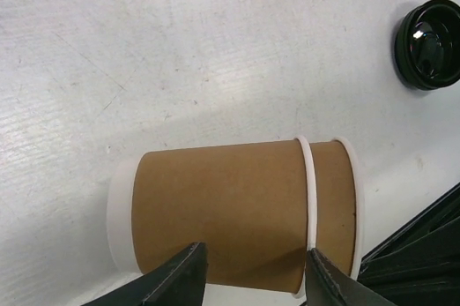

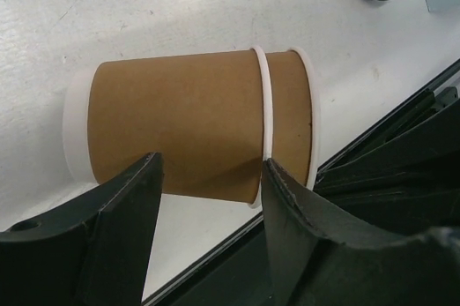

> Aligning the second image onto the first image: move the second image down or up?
down
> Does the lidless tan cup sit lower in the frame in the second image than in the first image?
no
